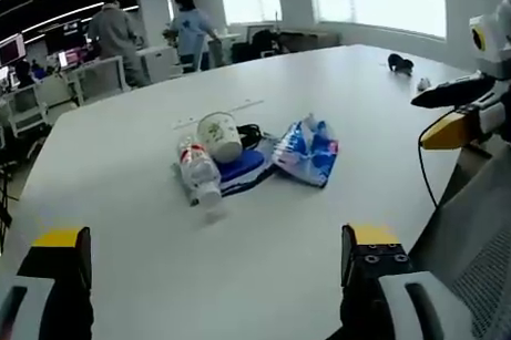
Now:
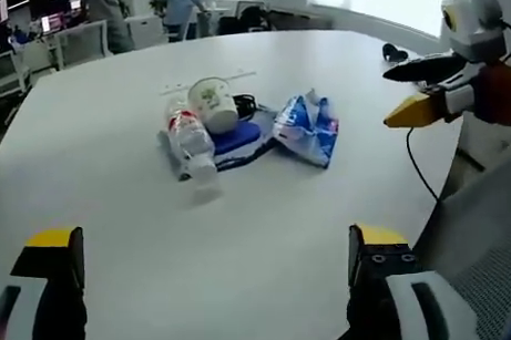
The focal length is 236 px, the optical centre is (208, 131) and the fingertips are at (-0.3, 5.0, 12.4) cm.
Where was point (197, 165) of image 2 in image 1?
[204, 192]
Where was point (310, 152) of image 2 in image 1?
[307, 174]
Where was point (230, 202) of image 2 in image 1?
[234, 224]
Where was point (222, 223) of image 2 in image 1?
[226, 241]
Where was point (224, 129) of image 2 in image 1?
[230, 158]
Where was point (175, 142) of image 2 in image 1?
[186, 172]
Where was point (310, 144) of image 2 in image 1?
[306, 167]
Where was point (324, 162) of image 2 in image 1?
[321, 182]
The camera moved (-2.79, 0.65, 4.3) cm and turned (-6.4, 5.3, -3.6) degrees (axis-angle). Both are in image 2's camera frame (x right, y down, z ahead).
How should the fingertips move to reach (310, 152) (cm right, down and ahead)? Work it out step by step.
In image 1: (307, 174)
Lens distortion: small
Without the rotation = (307, 174) rotated by (6.4, -5.3, 3.6) degrees = (279, 151)
Shift in x = 279 - 310 = -31 px
Pixels from centre = 279 - 208 = 71 px
Depth = (focal length * move right - pixels from centre * move ahead) / shift = (236 * (-2.79) - 71 * 4.3) / (-31) = (-658.44 - 305.3) / (-31) = -963.74 / (-31) = 31.1 cm
Right of the camera ≈ 14.4 cm
Down from the camera ≈ 2.9 cm
Offset = (right, down, depth) - fingertips = (14.4, 2.9, 31.1) - (-0.3, 5.0, 12.4) = (14.7, -2.1, 18.7) cm
Between the fingers? no
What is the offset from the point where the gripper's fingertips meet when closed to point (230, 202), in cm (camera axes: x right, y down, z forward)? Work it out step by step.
In image 1: (234, 224)
Lens distortion: small
Without the rotation = (234, 224) rotated by (6.4, -5.3, 3.6) degrees = (207, 195)
Shift in x = 207 - 230 = -23 px
Pixels from centre = 207 - 208 = -1 px
Depth = (focal length * move right - pixels from centre * move ahead) / shift = (236 * (-2.79) - (-1) * 4.3) / (-23) = (-658.44 - (-4.3)) / (-23) = -654.14 / (-23) = 28.4 cm
Right of the camera ≈ 2.6 cm
Down from the camera ≈ 8.8 cm
Offset = (right, down, depth) - fingertips = (2.6, 8.8, 28.4) - (-0.3, 5.0, 12.4) = (2.9, 3.8, 16.0) cm
Between the fingers? no
